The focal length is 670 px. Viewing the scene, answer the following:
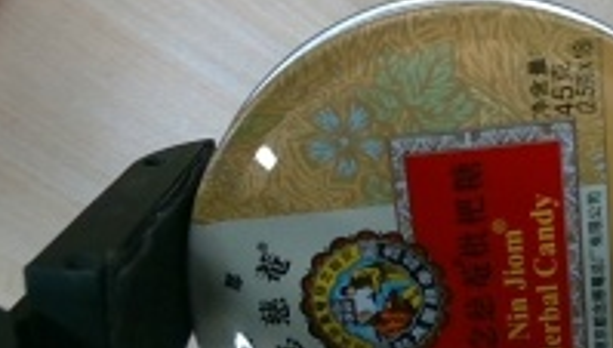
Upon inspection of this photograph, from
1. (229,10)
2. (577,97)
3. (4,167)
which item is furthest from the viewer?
(4,167)

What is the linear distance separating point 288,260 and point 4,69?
0.156 metres

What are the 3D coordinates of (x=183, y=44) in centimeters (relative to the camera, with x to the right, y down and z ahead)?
(-3.3, -3.6, 18.9)

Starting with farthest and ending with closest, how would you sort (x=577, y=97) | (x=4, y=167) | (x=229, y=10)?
(x=4, y=167) > (x=229, y=10) > (x=577, y=97)

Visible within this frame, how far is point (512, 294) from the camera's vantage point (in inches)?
2.76

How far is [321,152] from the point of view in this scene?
7.0cm

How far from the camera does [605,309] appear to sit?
6.9cm

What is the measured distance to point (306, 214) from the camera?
0.072 meters

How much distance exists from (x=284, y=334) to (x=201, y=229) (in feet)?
0.048

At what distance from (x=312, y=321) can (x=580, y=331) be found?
29 mm

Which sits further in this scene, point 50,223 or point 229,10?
point 50,223

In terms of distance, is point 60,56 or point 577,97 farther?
point 60,56

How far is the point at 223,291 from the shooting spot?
0.076 m

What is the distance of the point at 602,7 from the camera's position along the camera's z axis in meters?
0.167

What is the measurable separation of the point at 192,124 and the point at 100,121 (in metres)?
0.027

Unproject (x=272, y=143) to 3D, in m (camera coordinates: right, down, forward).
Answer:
(-0.003, -0.003, 0.071)

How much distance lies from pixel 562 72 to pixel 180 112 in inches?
5.70

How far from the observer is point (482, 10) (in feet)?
0.209

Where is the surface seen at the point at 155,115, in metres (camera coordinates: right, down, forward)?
(-0.042, -0.017, 0.196)

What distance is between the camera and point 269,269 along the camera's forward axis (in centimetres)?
7.4

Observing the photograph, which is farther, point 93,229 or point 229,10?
point 229,10

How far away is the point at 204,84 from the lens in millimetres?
191
